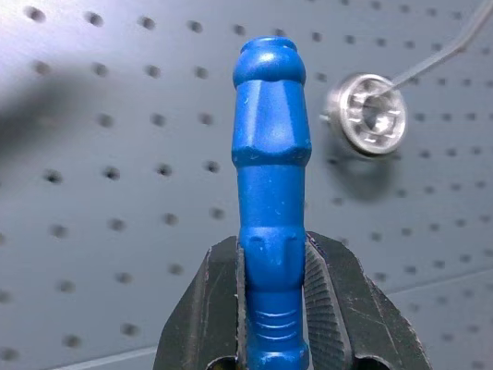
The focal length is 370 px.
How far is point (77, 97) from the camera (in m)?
0.184
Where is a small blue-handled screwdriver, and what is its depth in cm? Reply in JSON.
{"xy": [271, 148], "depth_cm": 9.0}
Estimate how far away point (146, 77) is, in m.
0.196
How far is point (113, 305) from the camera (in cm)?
18.5
